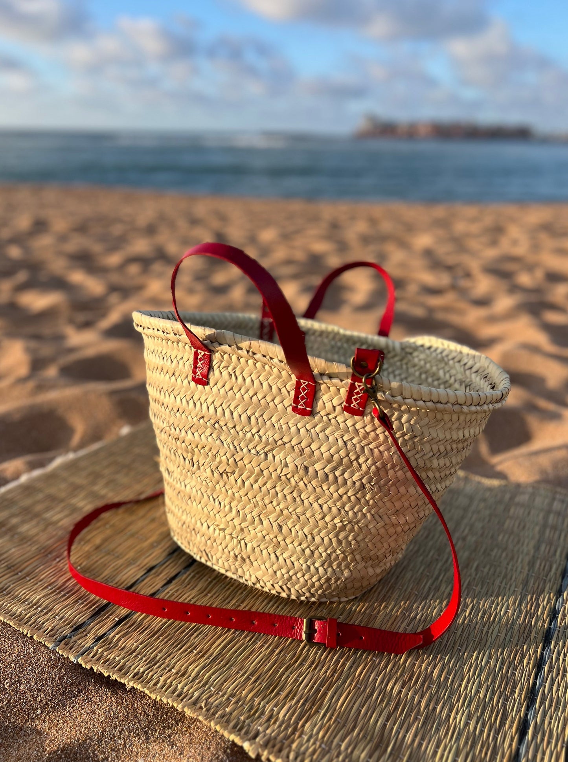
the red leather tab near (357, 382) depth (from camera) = 79.2cm.
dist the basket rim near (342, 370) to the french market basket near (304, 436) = 8.4cm.
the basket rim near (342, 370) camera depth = 79.8cm.
